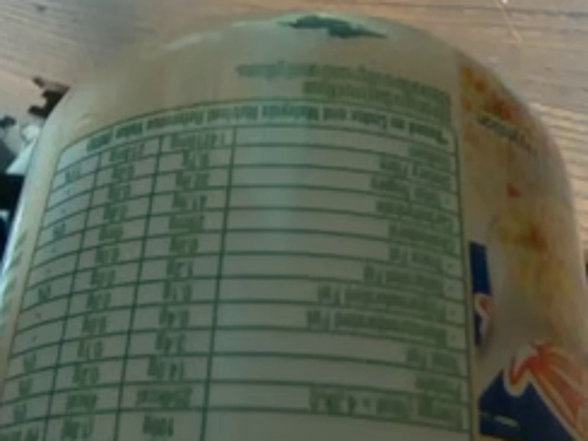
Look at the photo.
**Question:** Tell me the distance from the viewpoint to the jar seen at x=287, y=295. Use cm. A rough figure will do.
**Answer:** 7 centimeters from the camera.

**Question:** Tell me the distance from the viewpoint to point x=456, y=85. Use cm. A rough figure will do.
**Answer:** 9 centimeters from the camera.

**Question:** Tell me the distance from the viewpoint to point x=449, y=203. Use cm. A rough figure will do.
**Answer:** 8 centimeters from the camera.

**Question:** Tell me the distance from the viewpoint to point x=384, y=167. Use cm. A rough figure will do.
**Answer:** 8 centimeters from the camera.

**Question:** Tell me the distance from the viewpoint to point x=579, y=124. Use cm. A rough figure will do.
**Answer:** 23 centimeters from the camera.

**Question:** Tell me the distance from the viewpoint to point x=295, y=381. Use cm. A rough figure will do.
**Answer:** 7 centimeters from the camera.

